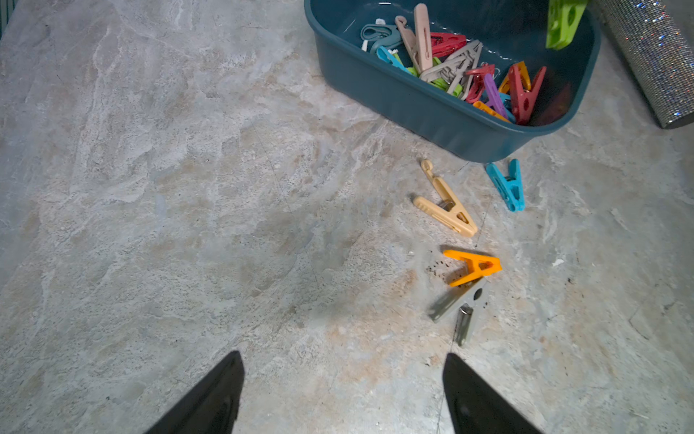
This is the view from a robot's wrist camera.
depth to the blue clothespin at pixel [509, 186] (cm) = 23
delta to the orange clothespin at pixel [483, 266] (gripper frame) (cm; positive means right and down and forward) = 12, 4, 11
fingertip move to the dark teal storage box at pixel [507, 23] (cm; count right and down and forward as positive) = 18, -15, 26
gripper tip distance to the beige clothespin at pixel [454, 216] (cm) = 16
